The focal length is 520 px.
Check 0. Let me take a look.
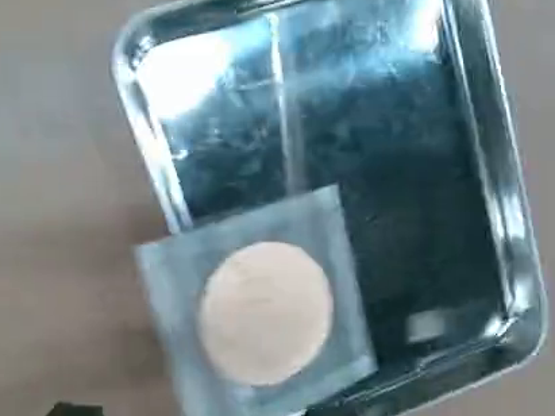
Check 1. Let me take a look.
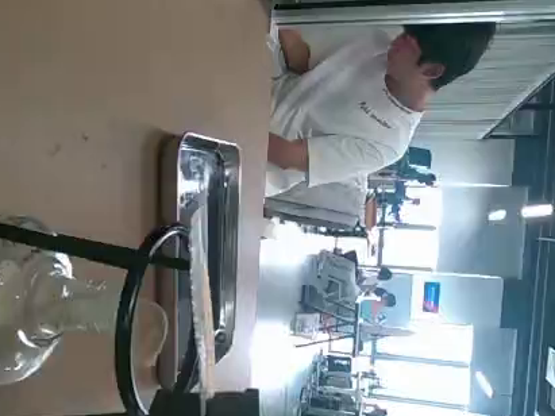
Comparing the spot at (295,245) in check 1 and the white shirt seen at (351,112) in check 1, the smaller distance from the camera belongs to the white shirt seen at (351,112) in check 1.
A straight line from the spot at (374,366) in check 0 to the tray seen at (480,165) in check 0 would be 14 centimeters long.
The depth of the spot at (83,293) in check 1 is 22 centimeters.
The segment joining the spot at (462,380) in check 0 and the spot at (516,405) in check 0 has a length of 6 centimeters.
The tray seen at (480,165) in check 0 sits 34 centimeters from the camera.
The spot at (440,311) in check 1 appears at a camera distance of 582 centimeters.
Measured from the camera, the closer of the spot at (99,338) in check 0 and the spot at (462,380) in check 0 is the spot at (99,338) in check 0.
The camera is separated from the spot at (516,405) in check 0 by 36 centimeters.
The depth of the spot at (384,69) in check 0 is 32 centimeters.
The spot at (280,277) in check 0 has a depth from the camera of 30 centimeters.
